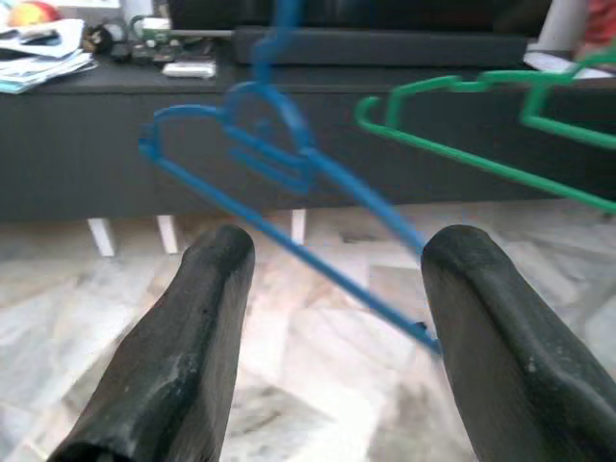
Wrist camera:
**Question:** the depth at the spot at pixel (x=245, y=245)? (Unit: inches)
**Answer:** about 3.8 inches

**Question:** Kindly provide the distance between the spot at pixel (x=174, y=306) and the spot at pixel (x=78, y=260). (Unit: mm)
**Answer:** about 1199 millimetres

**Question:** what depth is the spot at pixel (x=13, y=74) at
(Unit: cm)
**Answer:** about 68.8 centimetres

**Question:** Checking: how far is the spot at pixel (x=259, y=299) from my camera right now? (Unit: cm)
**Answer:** about 101.0 centimetres

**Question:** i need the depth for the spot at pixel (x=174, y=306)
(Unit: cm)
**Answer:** about 6.6 centimetres

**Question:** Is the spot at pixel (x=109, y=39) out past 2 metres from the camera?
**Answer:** no

